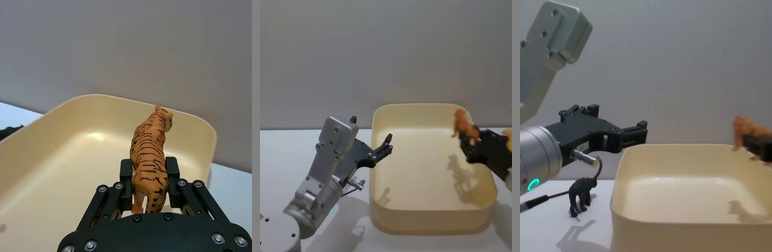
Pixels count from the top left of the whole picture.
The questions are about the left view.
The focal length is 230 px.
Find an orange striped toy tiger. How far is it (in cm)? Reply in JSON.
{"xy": [151, 155], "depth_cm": 17.0}
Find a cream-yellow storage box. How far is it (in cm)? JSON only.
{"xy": [28, 170], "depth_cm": 32.7}
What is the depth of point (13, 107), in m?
0.517
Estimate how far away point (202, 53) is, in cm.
30.4
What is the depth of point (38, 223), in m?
0.280
